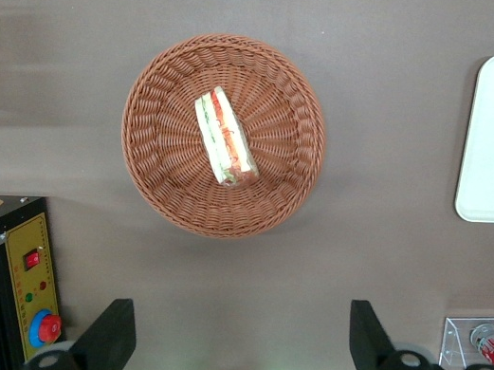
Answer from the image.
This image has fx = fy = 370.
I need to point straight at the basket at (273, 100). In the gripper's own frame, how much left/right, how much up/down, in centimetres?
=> Move 1.6 cm to the right and 11.8 cm up.
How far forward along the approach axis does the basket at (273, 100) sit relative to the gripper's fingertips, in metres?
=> About 0.417 m, forward only.
